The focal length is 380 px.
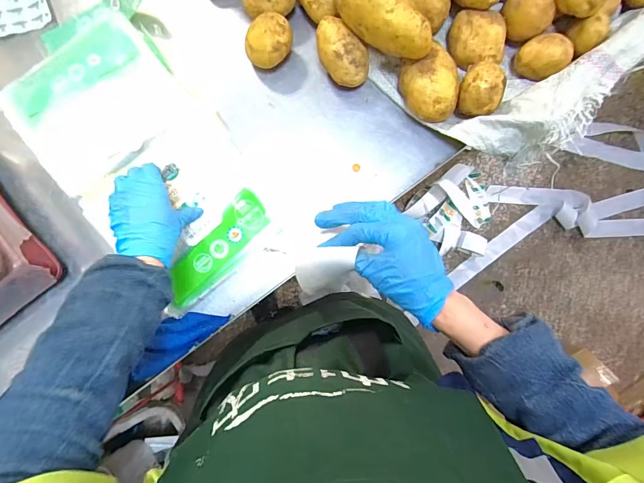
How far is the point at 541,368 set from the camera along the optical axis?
326mm

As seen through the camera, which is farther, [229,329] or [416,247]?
[229,329]

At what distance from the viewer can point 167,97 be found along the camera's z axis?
1.756 feet

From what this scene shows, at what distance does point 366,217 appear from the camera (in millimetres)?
385

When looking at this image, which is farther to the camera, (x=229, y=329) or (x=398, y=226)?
(x=229, y=329)

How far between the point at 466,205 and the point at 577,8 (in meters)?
0.867

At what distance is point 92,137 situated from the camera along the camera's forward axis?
0.522 m

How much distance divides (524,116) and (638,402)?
1130mm

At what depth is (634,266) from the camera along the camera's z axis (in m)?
1.282

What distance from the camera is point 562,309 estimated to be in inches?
51.42

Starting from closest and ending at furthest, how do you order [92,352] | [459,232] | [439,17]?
[92,352] < [439,17] < [459,232]

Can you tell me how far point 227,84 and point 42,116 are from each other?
0.833 feet

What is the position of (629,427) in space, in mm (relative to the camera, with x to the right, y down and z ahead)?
(258, 156, 320)

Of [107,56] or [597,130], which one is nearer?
[107,56]

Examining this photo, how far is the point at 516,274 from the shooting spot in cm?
130.0

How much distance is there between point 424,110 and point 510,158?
14.7 cm

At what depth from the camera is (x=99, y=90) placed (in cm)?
53.3

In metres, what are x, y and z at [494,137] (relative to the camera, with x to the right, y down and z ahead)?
(0.227, -0.137, 0.503)

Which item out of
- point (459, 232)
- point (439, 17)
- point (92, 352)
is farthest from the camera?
point (459, 232)

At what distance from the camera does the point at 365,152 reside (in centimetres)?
54.5

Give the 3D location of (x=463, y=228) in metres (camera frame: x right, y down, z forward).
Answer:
(0.485, -0.044, 1.304)

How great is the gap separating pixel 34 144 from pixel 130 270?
279 millimetres

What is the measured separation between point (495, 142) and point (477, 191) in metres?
0.864
